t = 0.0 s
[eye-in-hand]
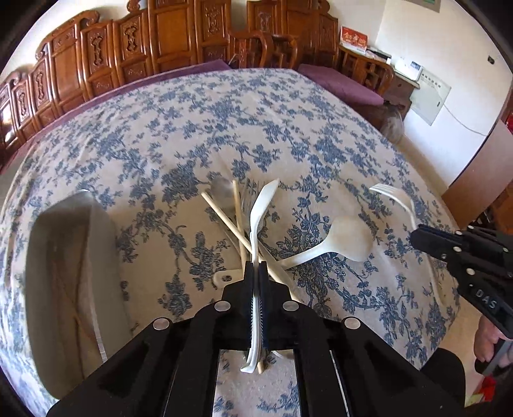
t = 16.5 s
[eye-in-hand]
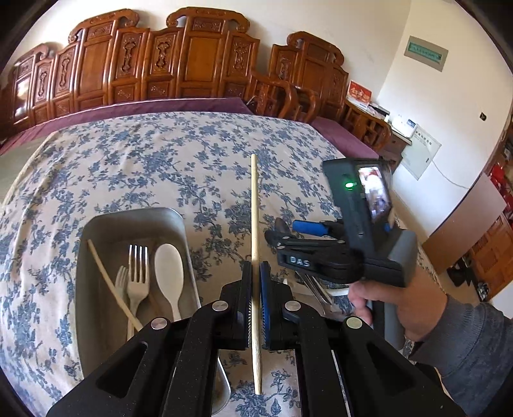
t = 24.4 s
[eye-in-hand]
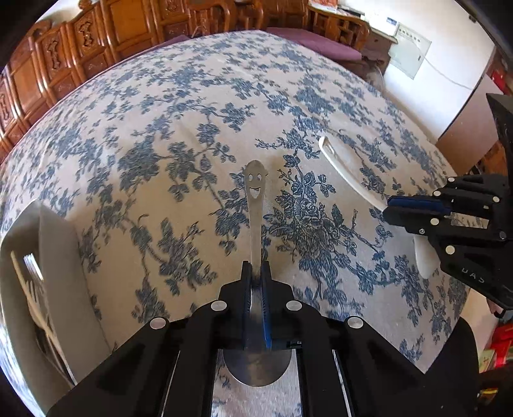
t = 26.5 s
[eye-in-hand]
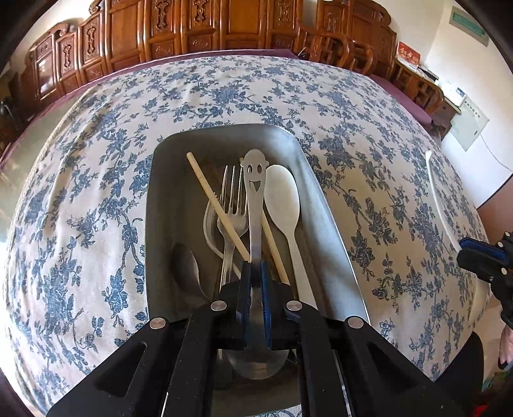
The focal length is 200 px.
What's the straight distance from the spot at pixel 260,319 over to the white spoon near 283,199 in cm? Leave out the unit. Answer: 10.4
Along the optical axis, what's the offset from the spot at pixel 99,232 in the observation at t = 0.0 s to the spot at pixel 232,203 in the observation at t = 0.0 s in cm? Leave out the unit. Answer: 7.7
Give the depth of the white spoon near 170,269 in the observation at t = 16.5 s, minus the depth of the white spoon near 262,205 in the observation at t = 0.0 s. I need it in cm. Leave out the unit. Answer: 3.8
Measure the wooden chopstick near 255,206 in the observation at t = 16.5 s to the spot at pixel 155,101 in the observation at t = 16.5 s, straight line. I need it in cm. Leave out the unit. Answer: 111.1
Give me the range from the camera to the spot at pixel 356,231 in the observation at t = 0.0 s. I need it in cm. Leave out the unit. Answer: 17.5
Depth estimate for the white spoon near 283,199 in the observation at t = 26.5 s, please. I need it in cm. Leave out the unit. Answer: 17.5
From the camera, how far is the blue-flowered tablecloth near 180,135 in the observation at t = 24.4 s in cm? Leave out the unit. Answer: 18.6
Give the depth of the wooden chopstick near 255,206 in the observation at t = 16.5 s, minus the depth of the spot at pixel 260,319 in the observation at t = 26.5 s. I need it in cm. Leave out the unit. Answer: 3.9
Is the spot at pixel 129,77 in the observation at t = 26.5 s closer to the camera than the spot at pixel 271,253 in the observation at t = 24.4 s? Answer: No
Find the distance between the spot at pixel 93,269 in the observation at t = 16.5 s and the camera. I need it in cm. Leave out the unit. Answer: 15.7
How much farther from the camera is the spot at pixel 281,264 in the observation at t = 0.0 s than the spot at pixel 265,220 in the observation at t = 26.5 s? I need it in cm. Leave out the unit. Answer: 3.7
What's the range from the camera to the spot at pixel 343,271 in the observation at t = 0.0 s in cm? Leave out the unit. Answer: 18.6
